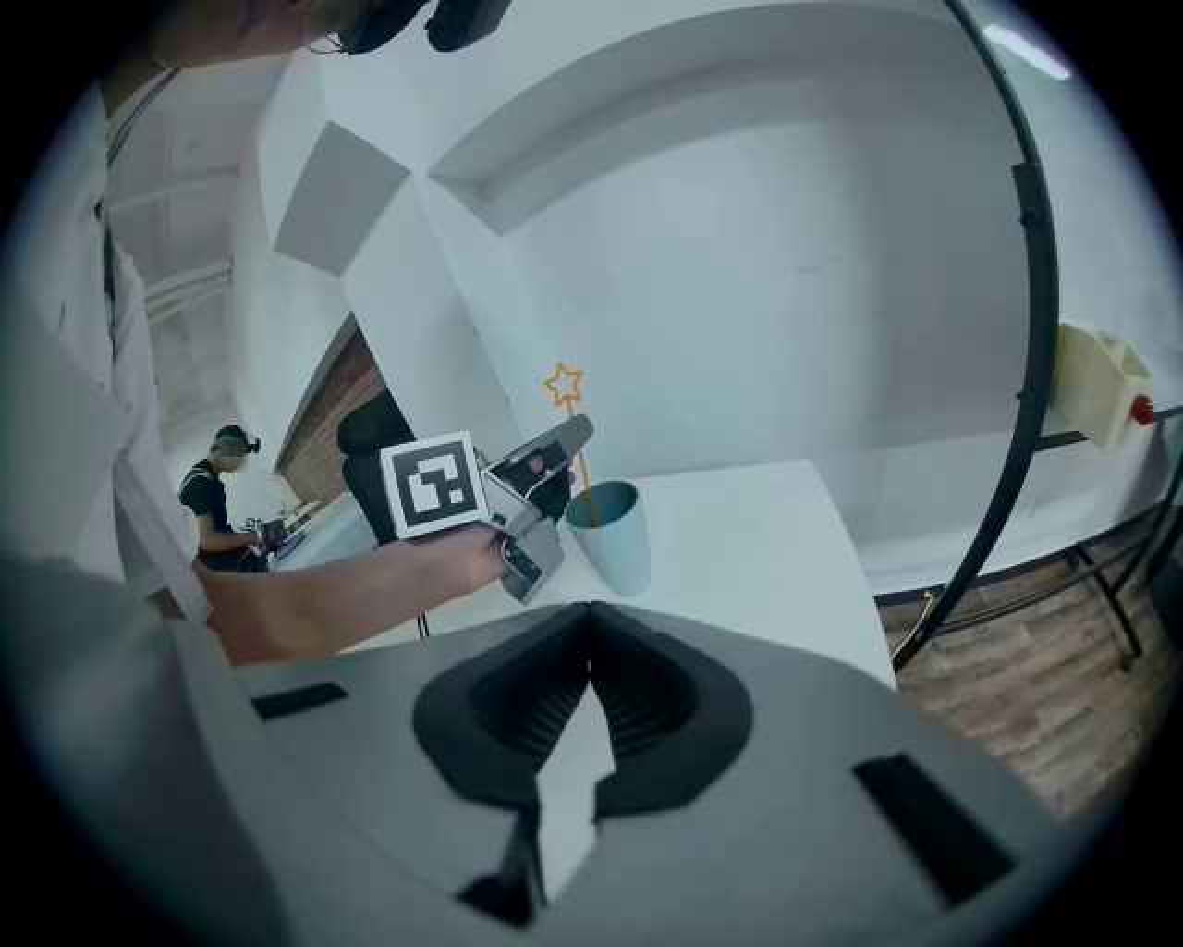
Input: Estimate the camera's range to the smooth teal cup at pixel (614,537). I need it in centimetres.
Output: approximately 25.9 cm
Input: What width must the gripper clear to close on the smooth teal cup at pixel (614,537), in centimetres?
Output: approximately 6.6 cm
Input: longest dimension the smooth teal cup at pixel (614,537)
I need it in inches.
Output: approximately 5.4 in
